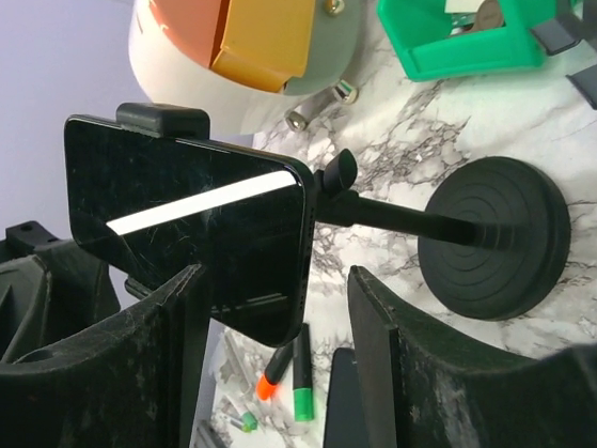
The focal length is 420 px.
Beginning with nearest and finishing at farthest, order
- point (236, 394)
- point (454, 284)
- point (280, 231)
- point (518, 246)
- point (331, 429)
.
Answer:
point (280, 231)
point (518, 246)
point (454, 284)
point (331, 429)
point (236, 394)

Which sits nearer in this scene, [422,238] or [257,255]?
[257,255]

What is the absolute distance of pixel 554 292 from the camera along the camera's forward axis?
9.70 inches

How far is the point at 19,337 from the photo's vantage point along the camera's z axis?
0.211 metres

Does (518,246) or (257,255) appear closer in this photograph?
(257,255)

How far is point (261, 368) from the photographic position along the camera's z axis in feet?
1.938

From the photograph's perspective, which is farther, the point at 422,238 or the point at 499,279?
the point at 422,238

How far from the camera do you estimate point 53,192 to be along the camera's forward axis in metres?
0.695

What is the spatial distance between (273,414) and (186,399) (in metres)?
0.457

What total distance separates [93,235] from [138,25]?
1.028 feet

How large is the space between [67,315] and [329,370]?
0.882 ft

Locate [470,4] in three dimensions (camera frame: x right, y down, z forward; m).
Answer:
(0.124, -0.158, 0.299)

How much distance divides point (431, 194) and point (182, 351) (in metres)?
0.285

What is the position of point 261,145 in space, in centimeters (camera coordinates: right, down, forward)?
(-6.7, -14.1, 75.5)

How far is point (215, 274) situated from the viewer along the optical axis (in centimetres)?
16.3

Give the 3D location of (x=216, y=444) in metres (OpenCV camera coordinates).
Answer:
(-0.136, 0.364, 0.688)

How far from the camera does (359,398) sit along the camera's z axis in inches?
14.55

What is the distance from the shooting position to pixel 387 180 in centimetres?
40.9

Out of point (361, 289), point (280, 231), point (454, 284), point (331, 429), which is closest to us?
point (361, 289)

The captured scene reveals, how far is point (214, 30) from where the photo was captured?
39.4 centimetres

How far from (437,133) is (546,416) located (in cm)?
34.6

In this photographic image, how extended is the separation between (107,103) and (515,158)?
2.254ft

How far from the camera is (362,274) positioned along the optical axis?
0.133 meters
